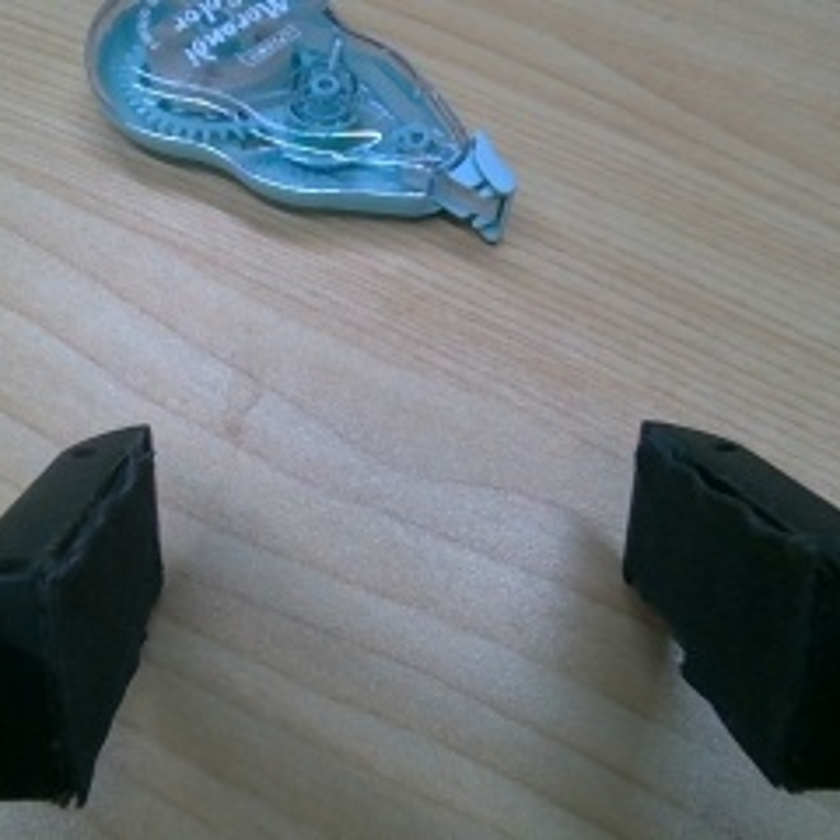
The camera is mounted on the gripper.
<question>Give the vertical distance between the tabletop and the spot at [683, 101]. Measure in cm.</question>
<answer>0.0 cm.</answer>
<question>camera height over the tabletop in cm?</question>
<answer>10.3 cm.</answer>
